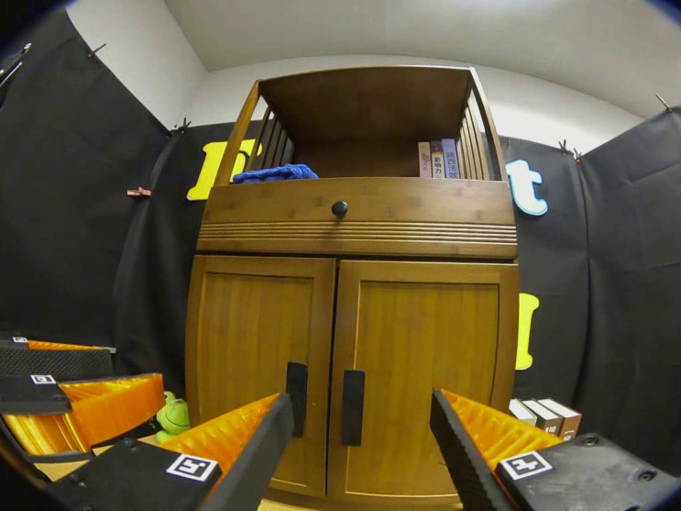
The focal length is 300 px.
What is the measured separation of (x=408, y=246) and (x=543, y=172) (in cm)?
109.8

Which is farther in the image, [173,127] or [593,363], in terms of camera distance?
[173,127]

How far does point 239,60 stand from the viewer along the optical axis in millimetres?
2007

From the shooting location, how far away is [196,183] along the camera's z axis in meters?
1.112

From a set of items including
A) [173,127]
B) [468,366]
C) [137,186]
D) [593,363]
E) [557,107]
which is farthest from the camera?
[557,107]

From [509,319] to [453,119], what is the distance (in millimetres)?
737

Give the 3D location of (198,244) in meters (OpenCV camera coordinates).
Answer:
(-0.272, -0.025, 0.516)

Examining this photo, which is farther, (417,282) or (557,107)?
(557,107)

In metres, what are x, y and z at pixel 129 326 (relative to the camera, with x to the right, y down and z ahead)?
(-0.806, 0.293, 0.877)

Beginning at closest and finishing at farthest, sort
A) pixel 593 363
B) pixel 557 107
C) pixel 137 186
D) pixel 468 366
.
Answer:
pixel 468 366 → pixel 593 363 → pixel 137 186 → pixel 557 107

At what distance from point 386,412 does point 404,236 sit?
312 millimetres

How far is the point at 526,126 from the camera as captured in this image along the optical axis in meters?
1.588

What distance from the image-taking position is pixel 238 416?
113mm

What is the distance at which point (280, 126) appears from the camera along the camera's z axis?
3.035 ft

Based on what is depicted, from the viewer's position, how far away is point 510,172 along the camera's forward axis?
1044mm

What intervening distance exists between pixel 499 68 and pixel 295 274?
2.759 metres

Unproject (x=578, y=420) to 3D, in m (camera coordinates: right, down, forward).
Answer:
(0.464, 0.371, 0.345)

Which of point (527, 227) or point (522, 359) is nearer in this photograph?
point (522, 359)

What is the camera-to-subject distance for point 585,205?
97.9 centimetres

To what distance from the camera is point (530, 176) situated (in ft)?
3.389

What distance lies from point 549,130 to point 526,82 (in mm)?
709

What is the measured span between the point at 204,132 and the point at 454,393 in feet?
4.810

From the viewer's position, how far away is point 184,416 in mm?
510
